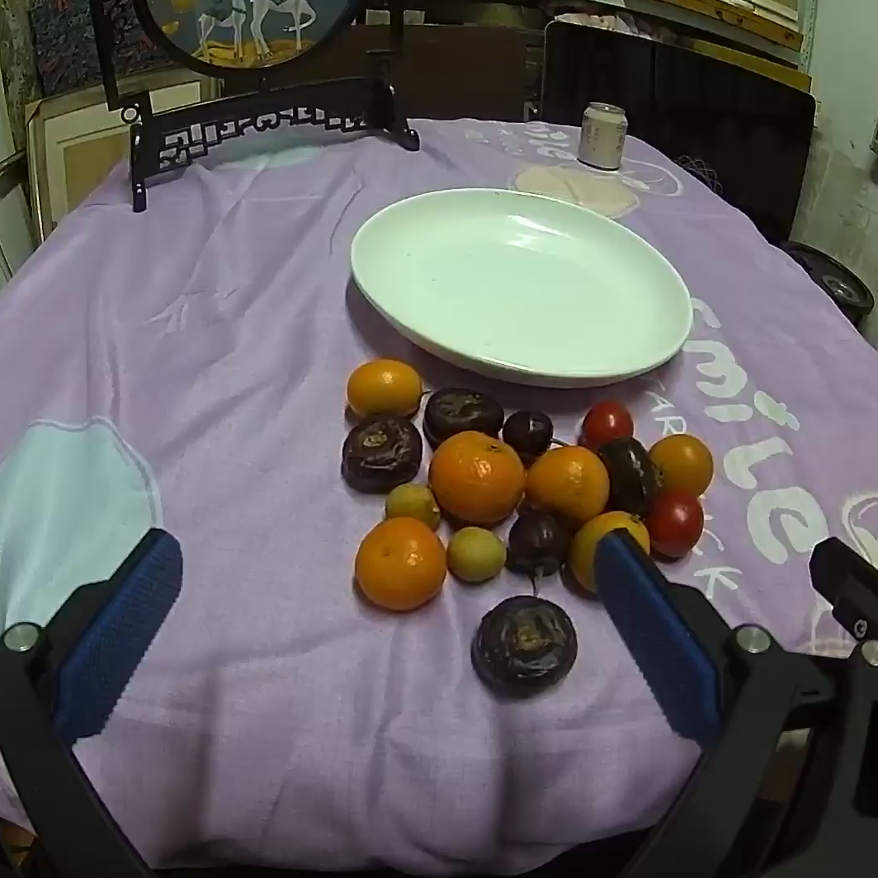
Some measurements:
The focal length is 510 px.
As the image shows it, is the dark round fruit at (383, 449) left or right of the white plate at (516, 285)?
Answer:
left
Given that the dark round fruit at (383, 449) won't move, must the can at (602, 121) go left or right to reach it?
Answer:
left
To end up at the can at (602, 121), does the orange at (474, 475) have to move farther from the camera or closer to it?
Answer:
farther
The gripper's maximum opening is 8.8 cm. Is the dark round fruit at (383, 449) narrow enough to go between the fingers? Write 1 for yes and 0 for no.
Answer:
1
Would the gripper, opening to 8 cm, be too small for the orange at (474, 475)? Write 1 for yes and 0 for no.
Answer:
0
In the frame, which way do you look from the white plate at (516, 285) to find the orange at (474, 475): down or up?
Answer:
down
